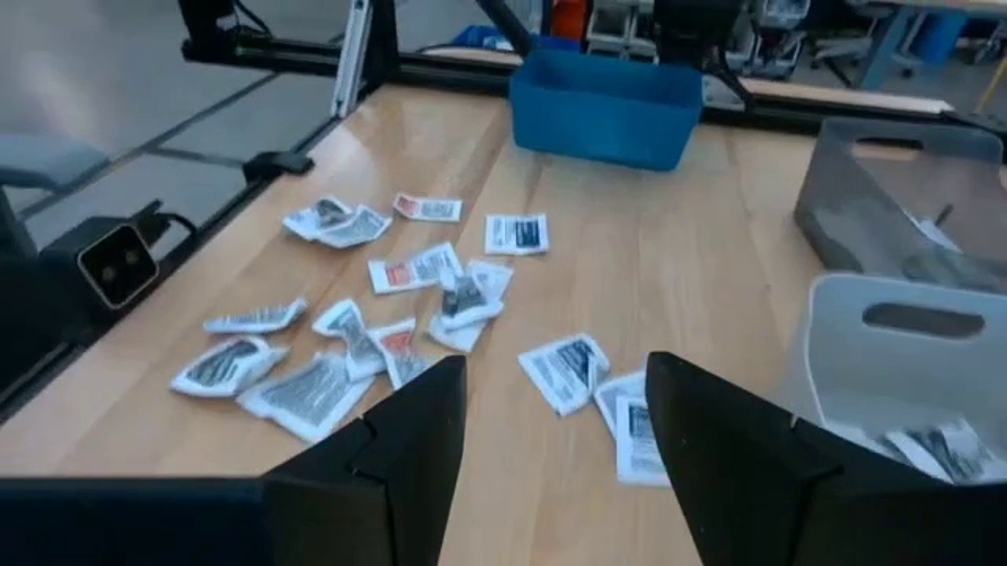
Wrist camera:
Prompt: What translation vector, in cm, points from the camera to the white packet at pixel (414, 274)? Axes: x right, y down, z forward.
Response: [-6.7, -0.6, 36.7]

